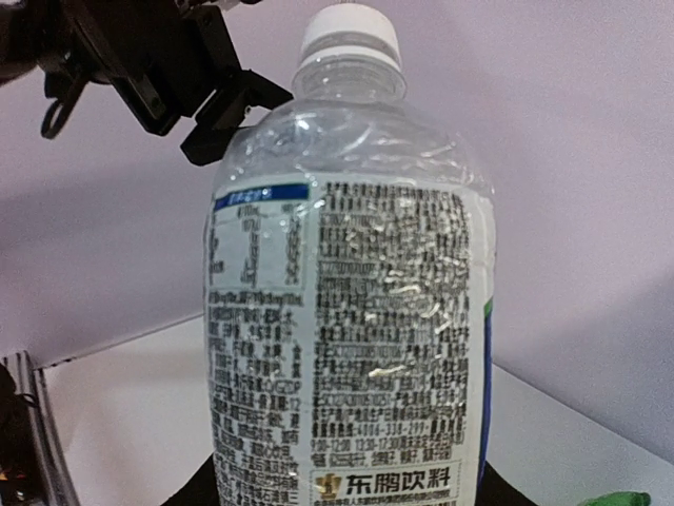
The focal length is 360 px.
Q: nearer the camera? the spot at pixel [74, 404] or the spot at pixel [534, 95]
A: The spot at pixel [74, 404]
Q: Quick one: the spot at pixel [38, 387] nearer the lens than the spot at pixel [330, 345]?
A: Nope
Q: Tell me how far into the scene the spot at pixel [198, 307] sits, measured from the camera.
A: 73.8 centimetres
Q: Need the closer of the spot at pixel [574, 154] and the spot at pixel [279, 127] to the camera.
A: The spot at pixel [279, 127]
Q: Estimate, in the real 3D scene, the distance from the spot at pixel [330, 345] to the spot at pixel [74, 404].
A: 59.1 centimetres
